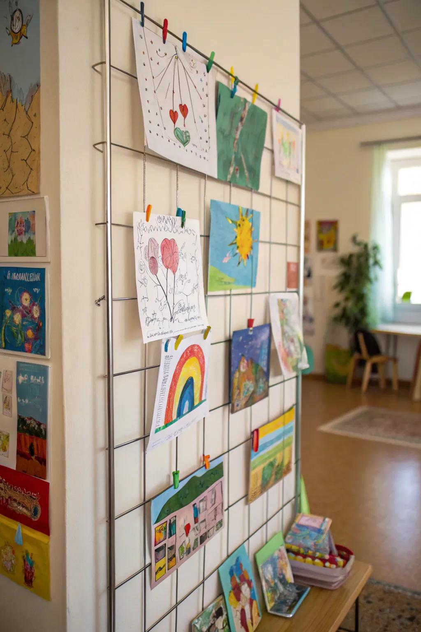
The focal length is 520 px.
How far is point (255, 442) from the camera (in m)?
1.553
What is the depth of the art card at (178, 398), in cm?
116.6
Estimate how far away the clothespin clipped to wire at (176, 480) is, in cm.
117.0
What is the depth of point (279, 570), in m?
1.578
